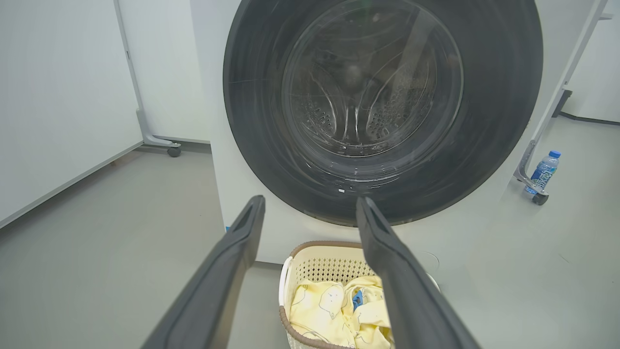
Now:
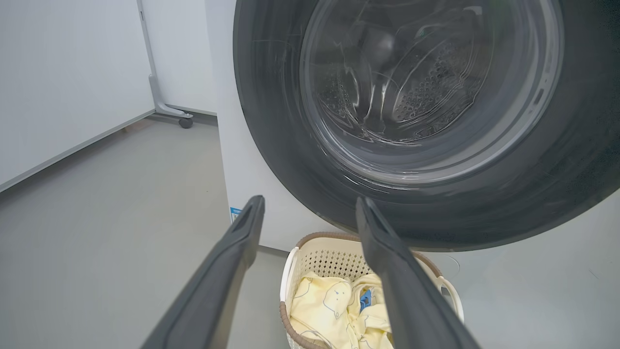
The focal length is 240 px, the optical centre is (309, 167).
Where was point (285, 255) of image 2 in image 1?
[279, 267]
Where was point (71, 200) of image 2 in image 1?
[66, 234]
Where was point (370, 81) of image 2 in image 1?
[344, 105]
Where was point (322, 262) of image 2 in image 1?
[315, 270]
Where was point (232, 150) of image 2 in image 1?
[226, 173]
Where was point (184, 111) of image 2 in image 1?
[172, 141]
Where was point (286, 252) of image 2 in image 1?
[279, 264]
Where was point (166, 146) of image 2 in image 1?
[157, 175]
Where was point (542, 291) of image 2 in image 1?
[520, 279]
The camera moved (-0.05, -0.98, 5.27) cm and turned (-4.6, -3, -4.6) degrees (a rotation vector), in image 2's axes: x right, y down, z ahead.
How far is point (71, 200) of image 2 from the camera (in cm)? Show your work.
In image 1: (66, 234)
Lens distortion: too large to triangulate
Estimated depth ≈ 68.6 cm
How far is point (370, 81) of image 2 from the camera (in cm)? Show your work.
In image 1: (344, 105)
Lens distortion: small
Corrected for the turn = (344, 105) rotated by (4.6, 3, 4.6) degrees = (364, 87)
Parallax in x = 364 − 370 = -6 px, too small to triangulate
Estimated depth ≈ 39.0 cm
